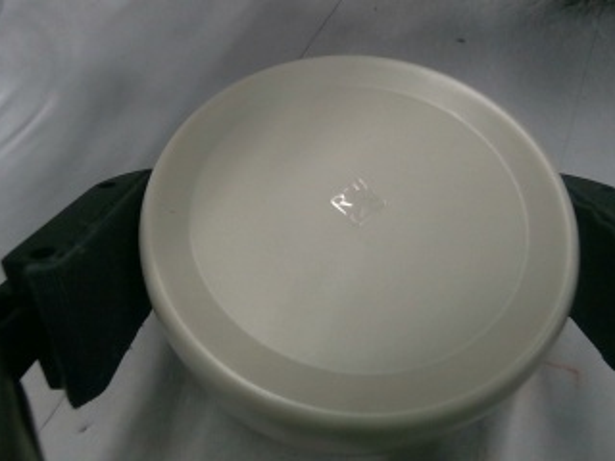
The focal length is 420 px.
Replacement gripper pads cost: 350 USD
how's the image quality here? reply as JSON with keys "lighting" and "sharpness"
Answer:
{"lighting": "dim", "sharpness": "slightly soft"}
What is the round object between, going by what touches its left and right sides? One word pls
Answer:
Jaws
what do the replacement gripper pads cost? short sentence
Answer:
The replacement gripper pads cost 350 USD.
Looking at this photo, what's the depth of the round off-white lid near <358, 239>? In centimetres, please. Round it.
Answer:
8cm.
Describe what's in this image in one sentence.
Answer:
A round off-white lid-like object with a small embossed diamond mark is held between two dark gripper jaws above a grayish-white surface.
